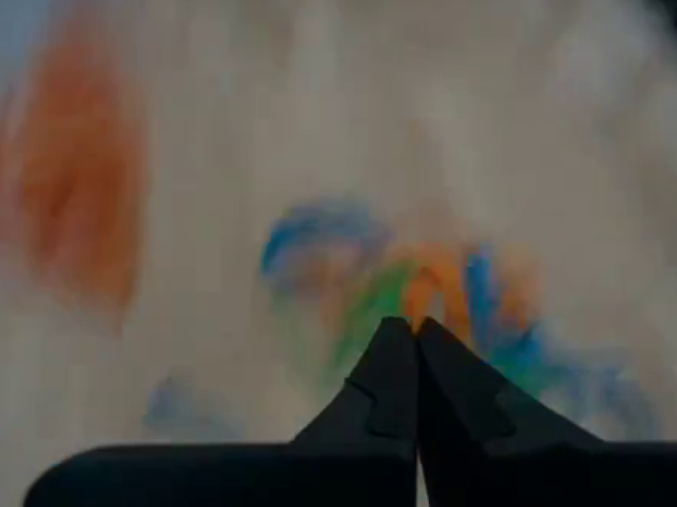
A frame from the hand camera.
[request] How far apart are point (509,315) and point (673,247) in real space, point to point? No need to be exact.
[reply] 13 cm.
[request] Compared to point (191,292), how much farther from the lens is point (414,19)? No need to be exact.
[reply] 15 cm.
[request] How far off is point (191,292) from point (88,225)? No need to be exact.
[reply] 8 cm.
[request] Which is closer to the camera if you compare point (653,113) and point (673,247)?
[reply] Point (673,247).
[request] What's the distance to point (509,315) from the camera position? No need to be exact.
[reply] 28 cm.
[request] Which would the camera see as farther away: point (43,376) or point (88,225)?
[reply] Point (88,225).
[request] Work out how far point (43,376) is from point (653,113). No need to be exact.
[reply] 45 cm.
